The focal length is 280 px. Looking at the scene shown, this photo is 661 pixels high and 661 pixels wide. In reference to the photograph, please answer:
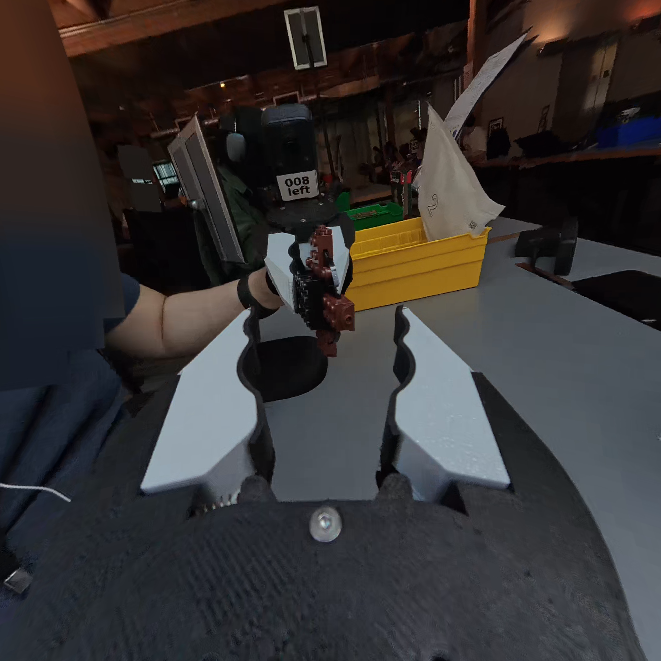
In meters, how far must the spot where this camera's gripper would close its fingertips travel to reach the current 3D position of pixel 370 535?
0.116

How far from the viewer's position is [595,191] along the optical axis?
1.836m

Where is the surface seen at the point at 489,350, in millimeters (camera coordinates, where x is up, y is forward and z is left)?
(-26, 349, -200)

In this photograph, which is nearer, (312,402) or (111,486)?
(111,486)

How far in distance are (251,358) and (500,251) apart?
685mm

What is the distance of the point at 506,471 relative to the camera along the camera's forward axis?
0.062 meters

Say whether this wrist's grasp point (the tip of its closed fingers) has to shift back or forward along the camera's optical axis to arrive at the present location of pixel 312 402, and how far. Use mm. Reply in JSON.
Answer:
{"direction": "forward", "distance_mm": 182}

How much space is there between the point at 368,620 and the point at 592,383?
348mm

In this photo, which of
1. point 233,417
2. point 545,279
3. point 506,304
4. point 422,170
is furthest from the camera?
point 422,170

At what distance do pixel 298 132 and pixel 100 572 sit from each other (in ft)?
0.925

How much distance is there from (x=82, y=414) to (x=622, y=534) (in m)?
0.455

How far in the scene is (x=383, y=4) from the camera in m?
3.722

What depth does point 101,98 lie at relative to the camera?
13.114 ft

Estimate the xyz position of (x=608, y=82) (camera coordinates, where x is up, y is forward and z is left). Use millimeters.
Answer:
(4325, 4835, -4847)

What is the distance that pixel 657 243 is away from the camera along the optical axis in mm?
2082

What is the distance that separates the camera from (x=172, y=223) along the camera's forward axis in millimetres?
1201

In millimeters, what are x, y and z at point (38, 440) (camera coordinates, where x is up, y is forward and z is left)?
(-96, 242, 254)

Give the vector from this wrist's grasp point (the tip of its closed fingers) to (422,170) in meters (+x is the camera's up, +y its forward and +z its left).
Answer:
(0.315, 0.417, -0.192)

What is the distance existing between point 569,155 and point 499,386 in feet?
7.583

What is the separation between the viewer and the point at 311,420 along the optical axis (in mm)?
311

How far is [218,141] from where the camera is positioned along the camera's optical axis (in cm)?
103.5

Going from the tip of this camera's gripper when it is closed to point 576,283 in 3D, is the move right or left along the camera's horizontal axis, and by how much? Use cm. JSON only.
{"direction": "right", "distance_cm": 39.2}

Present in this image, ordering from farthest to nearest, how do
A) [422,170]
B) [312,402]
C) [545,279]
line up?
[422,170], [545,279], [312,402]

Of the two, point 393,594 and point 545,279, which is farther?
point 545,279

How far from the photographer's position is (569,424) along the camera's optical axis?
246 mm

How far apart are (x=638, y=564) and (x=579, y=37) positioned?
808.6 cm

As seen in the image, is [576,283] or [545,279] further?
[545,279]
